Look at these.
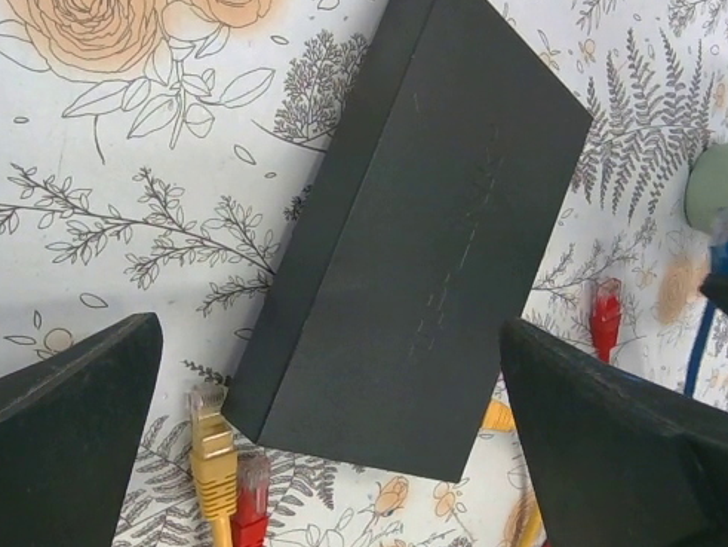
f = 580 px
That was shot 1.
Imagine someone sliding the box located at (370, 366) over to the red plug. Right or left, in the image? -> left
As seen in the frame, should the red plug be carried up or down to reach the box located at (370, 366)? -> up
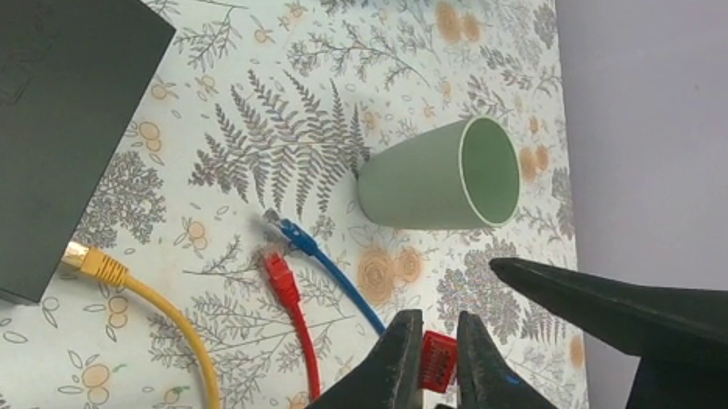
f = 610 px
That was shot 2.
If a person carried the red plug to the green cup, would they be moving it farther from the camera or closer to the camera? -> farther
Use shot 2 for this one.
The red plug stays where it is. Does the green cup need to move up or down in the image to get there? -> down
